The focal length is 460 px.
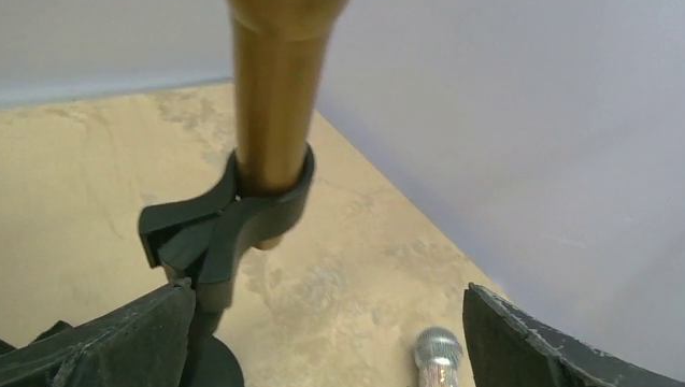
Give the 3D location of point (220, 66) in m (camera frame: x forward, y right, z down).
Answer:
(0.752, -0.194, -0.203)

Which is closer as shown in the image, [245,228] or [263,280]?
[245,228]

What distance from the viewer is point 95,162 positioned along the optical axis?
52.1 cm

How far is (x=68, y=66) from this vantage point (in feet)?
1.912

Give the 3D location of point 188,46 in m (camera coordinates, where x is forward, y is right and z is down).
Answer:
(0.685, -0.223, -0.212)

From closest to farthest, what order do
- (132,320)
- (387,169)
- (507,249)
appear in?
1. (132,320)
2. (507,249)
3. (387,169)

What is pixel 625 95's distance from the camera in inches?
20.05

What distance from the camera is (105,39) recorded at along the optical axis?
592mm

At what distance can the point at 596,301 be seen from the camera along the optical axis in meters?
0.582

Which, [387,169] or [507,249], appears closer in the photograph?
[507,249]

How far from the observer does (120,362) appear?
98 millimetres

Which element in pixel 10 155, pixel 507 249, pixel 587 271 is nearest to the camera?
pixel 10 155

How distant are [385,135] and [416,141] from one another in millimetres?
57

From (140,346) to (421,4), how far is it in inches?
24.89

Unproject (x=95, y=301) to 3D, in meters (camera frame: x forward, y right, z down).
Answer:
(0.407, -0.219, 0.096)

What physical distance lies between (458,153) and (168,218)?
517 millimetres

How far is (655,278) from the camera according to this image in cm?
53.2

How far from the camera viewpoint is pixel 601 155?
0.541 m

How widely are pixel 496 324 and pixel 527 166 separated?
1.757 feet

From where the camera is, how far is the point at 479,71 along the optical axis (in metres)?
0.615

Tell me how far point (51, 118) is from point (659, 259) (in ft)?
2.387

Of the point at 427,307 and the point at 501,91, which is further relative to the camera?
the point at 501,91

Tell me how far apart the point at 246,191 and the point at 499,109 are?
1.540 feet
